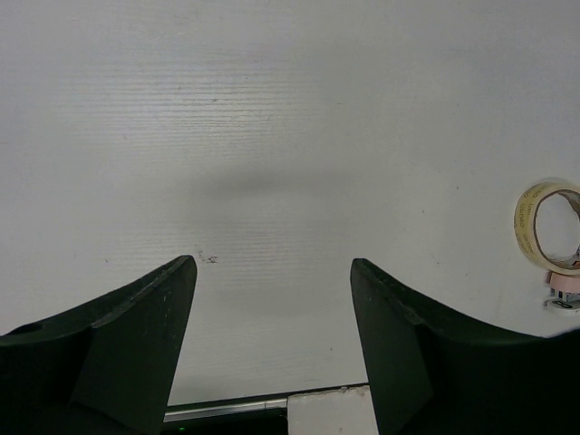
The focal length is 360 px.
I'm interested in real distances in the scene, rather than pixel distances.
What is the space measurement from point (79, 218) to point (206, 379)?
0.577ft

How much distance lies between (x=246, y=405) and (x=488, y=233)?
0.286 m

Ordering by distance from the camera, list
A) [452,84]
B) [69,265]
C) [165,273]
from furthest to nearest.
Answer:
1. [452,84]
2. [69,265]
3. [165,273]

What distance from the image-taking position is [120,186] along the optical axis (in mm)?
277

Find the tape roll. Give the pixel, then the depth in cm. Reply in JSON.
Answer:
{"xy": [544, 227], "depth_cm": 35.1}

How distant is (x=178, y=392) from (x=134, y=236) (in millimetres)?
148

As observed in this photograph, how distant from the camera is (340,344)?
0.336 m

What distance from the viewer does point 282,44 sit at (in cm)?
27.7

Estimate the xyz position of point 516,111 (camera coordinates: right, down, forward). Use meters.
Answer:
(0.211, -0.102, 0.321)

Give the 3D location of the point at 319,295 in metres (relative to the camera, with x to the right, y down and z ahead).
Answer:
(0.030, 0.066, 0.323)

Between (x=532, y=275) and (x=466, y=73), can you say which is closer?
(x=466, y=73)

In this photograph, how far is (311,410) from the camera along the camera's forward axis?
0.344 metres

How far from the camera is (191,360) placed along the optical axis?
0.314 m

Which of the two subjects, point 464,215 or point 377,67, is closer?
point 377,67

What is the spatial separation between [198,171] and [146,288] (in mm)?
193

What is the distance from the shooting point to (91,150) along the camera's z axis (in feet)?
0.880

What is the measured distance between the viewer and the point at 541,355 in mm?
43

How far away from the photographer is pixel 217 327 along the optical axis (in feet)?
1.023
